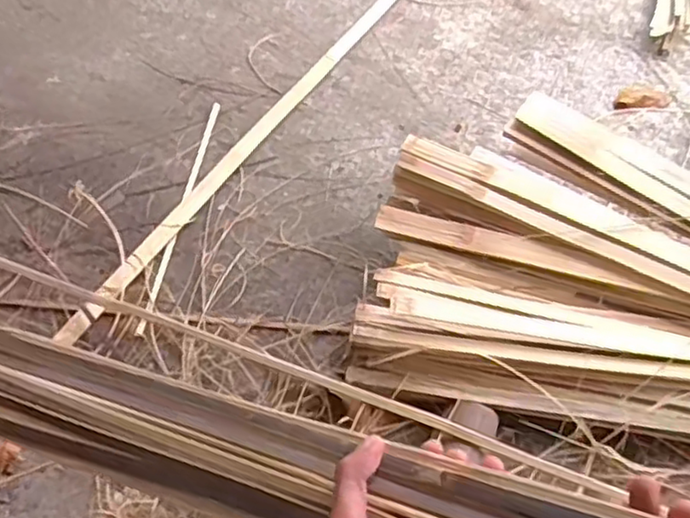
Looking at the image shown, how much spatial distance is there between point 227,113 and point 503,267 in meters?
0.55

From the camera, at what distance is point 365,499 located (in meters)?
0.39

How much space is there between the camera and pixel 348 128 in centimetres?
112.3

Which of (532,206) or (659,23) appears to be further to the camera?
(659,23)

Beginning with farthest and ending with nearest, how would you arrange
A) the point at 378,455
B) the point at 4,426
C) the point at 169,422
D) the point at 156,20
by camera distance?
the point at 156,20 → the point at 4,426 → the point at 169,422 → the point at 378,455

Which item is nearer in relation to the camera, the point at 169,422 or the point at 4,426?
the point at 169,422

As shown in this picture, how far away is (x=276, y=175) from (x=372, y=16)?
426 millimetres

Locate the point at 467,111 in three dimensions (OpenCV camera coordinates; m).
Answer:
(0.209, -0.252, 1.145)

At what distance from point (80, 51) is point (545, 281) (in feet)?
3.02

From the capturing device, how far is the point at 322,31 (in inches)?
49.44

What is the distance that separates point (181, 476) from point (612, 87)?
100.2 cm

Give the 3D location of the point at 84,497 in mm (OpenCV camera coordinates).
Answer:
(-305, 280, 786)

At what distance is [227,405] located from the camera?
486mm

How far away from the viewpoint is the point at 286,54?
1218mm

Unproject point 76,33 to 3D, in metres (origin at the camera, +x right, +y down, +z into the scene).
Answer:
(-0.499, -0.418, 1.244)

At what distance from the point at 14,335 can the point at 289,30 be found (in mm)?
826

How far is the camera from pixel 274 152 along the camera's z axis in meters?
1.09

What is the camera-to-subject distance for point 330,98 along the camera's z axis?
115.6 centimetres

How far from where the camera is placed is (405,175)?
89.9cm

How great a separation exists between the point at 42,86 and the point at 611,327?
0.99 metres

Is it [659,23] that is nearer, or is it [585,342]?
[585,342]

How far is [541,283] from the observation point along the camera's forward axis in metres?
0.85

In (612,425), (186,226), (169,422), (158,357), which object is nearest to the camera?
(169,422)
